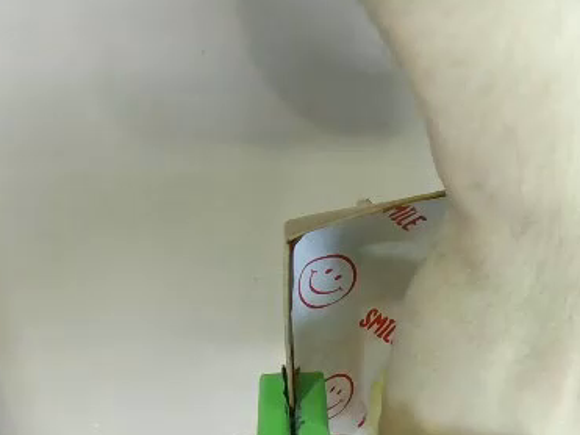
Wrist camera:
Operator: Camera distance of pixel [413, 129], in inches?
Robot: 11.9 inches
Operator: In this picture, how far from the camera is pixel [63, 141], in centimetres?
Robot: 28.1 centimetres
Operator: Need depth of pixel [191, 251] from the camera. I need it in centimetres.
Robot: 30.7 centimetres
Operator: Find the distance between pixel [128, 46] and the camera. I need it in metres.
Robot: 0.271 metres
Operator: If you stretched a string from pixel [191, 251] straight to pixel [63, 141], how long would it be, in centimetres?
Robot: 9.1 centimetres
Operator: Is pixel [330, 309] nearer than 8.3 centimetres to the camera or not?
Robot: no
